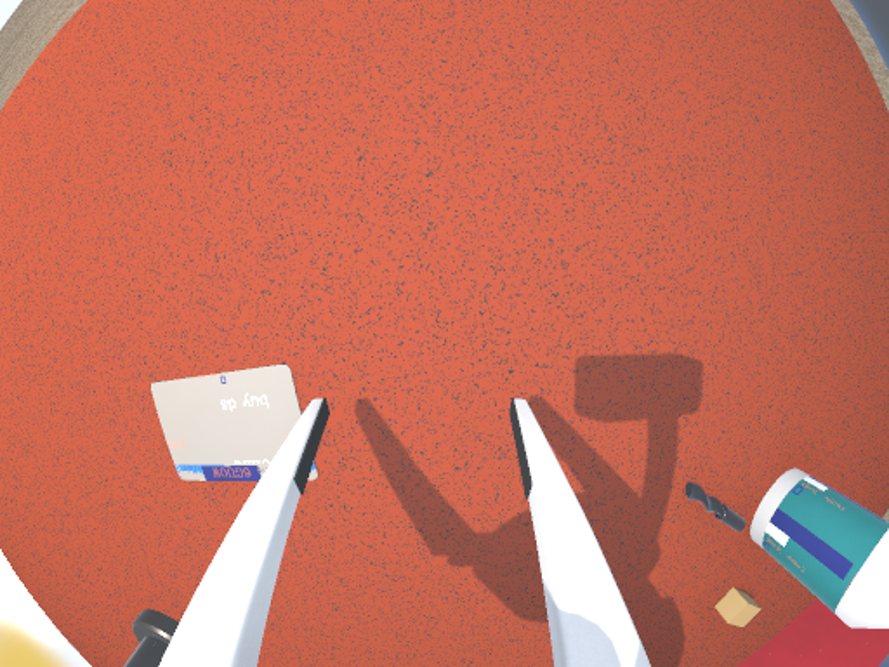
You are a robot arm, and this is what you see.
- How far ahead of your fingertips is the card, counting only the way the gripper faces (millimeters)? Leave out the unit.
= 9
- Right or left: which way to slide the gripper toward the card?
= left
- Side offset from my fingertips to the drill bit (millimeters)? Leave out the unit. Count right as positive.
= 165
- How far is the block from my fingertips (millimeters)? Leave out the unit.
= 302
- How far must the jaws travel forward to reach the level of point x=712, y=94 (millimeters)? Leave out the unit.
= 81
